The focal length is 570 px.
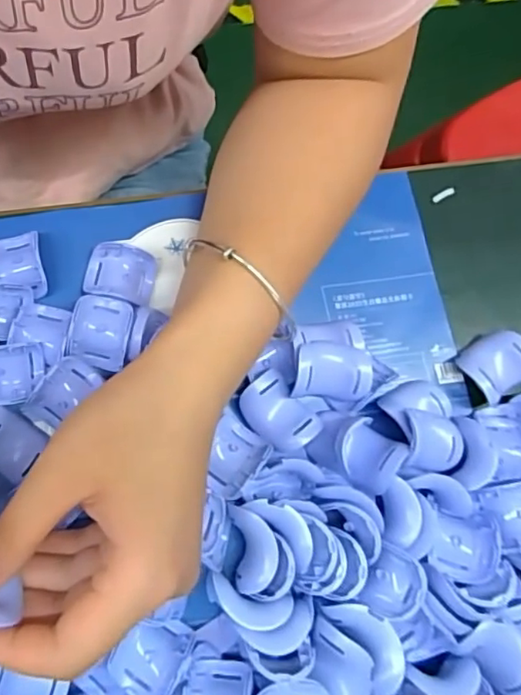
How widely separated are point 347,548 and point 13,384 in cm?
17.8

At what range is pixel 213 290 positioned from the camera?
24.6cm

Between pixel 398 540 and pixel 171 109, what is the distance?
315 mm

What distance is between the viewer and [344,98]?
0.943 feet

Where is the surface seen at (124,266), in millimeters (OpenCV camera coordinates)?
(-78, -47, 308)

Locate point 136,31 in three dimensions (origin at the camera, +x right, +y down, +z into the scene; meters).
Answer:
(-0.052, -0.134, 0.219)

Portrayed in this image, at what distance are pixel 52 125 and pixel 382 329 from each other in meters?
0.245

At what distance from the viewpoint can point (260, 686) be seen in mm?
280

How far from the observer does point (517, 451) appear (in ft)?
1.135

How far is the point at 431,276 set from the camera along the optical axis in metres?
0.363

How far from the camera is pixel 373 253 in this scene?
35.8 centimetres

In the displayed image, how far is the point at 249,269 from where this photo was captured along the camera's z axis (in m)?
0.254

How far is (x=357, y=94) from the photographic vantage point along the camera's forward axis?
0.290 metres

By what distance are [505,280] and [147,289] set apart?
212 millimetres

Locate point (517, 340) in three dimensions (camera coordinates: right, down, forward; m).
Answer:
(0.128, -0.009, 0.352)

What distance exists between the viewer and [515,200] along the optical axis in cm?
38.5
